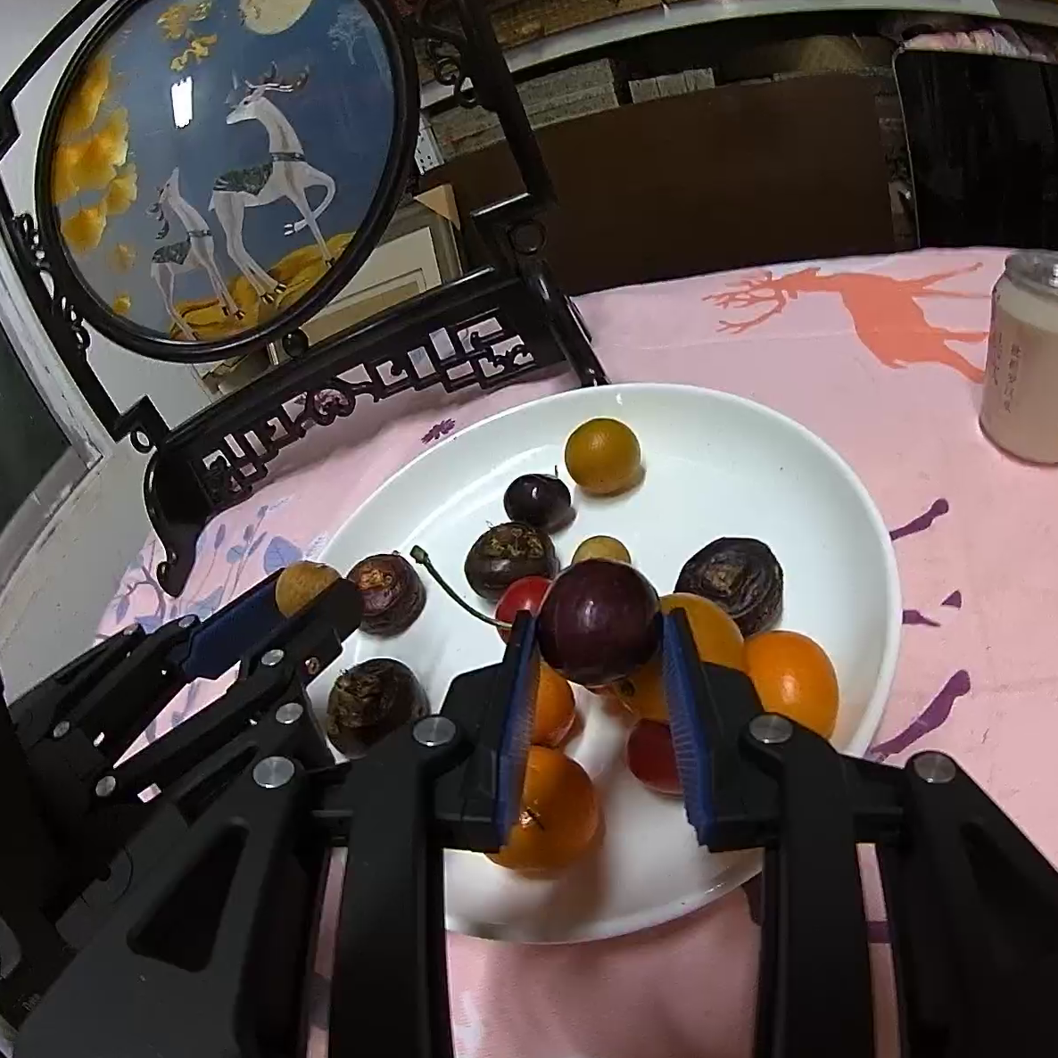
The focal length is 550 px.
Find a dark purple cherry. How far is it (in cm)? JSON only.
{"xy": [599, 636], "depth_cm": 11.3}
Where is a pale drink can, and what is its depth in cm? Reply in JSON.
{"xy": [1044, 370], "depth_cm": 17.8}
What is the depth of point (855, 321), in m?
0.337
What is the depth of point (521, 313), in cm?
35.9
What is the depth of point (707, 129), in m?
0.800
